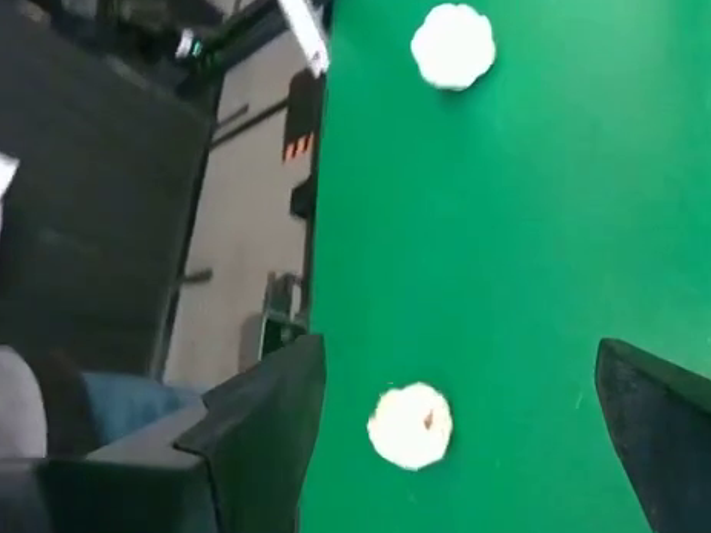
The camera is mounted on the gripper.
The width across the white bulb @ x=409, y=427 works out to 1.7 in.
